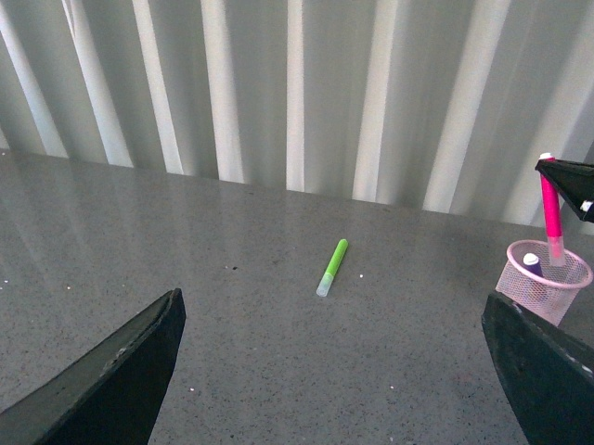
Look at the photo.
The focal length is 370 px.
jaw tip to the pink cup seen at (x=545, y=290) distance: 0.412 m.
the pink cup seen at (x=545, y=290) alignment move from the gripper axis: Right: 0.269 m, down: 0.196 m.
